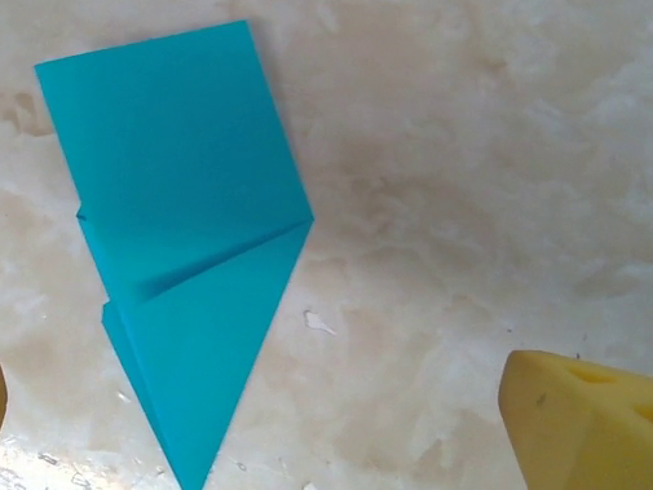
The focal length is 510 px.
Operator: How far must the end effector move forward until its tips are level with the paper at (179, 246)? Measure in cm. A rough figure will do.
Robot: Something like 11cm.
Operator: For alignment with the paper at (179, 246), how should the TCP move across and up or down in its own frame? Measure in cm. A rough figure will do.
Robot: Shift 3cm to the left and 4cm down.
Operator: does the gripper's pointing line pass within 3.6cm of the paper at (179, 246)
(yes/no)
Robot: No.
